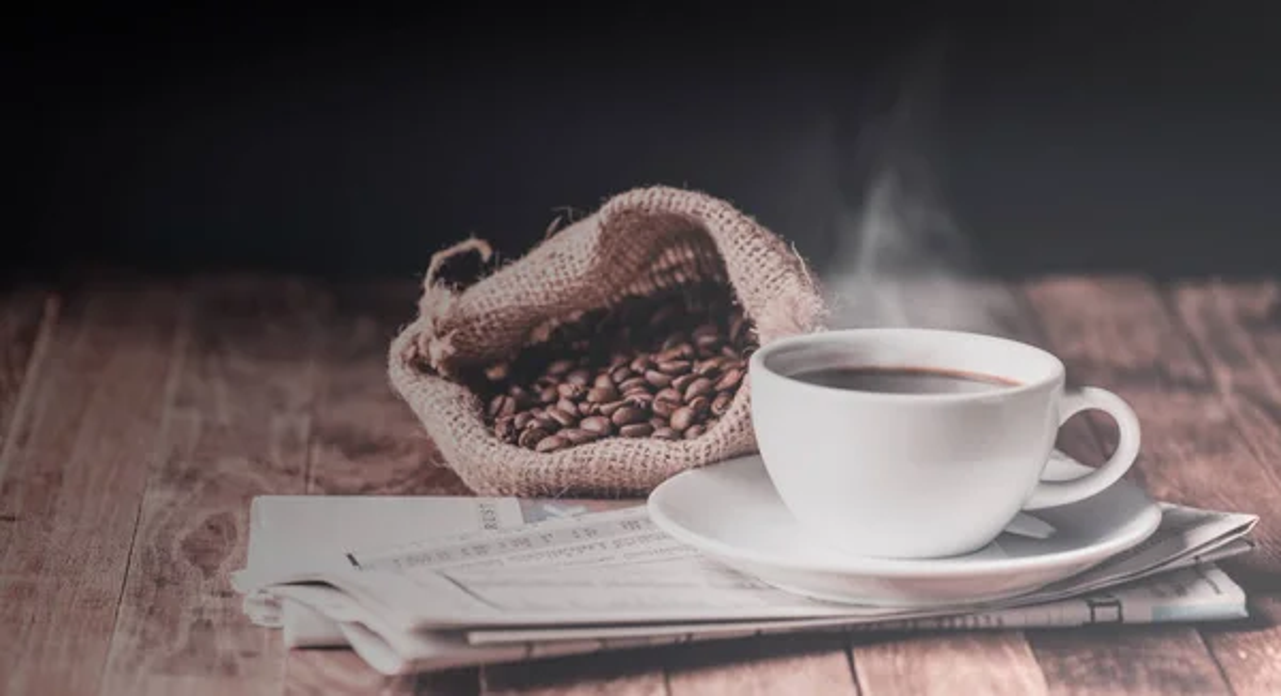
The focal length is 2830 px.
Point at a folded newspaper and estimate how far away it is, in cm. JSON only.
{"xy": [626, 581], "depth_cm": 83.8}
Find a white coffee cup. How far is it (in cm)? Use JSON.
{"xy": [921, 440], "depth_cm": 80.7}
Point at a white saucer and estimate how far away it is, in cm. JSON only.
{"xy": [827, 573], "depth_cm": 80.2}
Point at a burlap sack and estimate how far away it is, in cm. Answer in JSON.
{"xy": [590, 282], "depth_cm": 103.6}
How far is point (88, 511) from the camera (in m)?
0.943
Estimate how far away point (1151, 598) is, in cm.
84.7
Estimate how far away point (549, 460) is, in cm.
95.3
